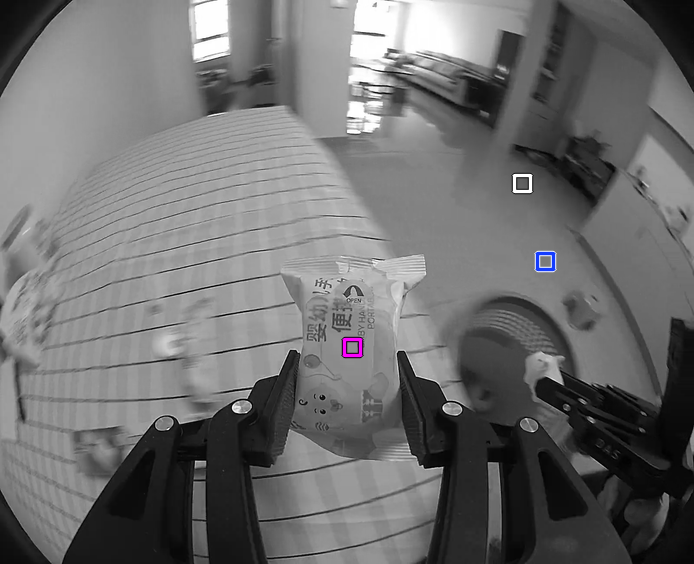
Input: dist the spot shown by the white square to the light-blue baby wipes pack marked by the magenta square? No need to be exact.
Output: approx. 292cm
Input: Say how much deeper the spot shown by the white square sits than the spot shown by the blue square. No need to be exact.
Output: approx. 64cm
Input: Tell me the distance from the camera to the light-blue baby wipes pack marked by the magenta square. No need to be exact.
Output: approx. 11cm
